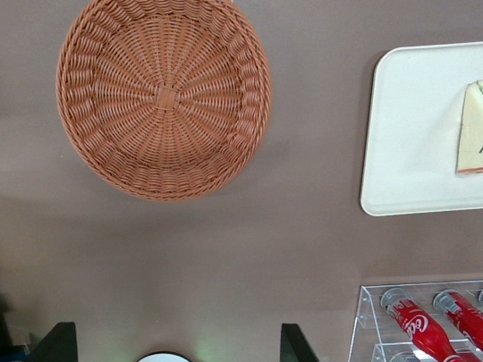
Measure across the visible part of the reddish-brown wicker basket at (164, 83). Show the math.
Actual size ~ 29.0 cm
Edge pixels: (57, 99), (270, 99)
Size in the image = 270 - 57 = 213 px
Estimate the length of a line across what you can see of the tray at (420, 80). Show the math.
Actual size ~ 26.9 cm
Edge pixels: (425, 46), (425, 212)
Size in the image = 212 - 46 = 166 px
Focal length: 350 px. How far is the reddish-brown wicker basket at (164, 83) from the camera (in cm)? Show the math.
Distance = focal length * actual size / size in the image = 350 * 29.0 / 213 = 47.7 cm
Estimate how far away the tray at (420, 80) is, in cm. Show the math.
Distance = focal length * actual size / size in the image = 350 * 26.9 / 166 = 56.7 cm
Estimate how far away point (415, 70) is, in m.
0.518
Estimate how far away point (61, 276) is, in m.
0.641
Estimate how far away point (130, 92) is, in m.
0.509
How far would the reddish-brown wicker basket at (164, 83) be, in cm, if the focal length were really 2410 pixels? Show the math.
Distance = focal length * actual size / size in the image = 2410 * 29.0 / 213 = 328.1 cm
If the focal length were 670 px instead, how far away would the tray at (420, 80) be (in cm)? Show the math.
Distance = focal length * actual size / size in the image = 670 * 26.9 / 166 = 108.6 cm
